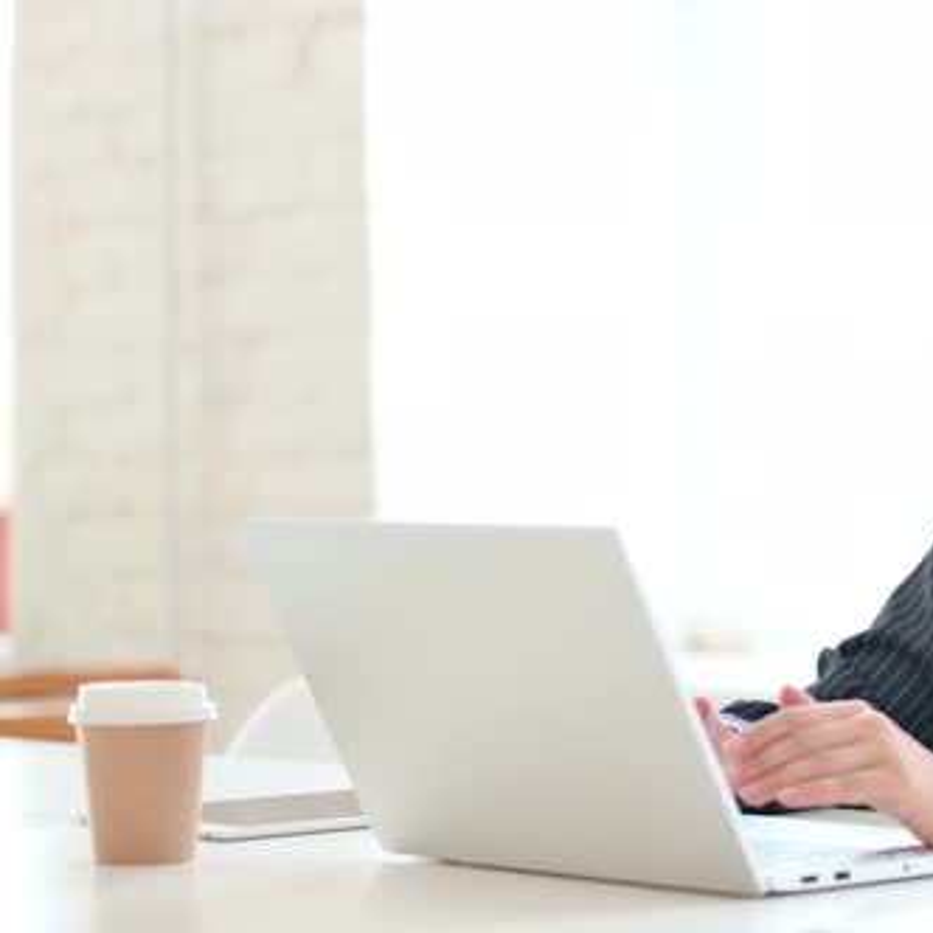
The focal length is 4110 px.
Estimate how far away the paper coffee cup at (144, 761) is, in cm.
263.1
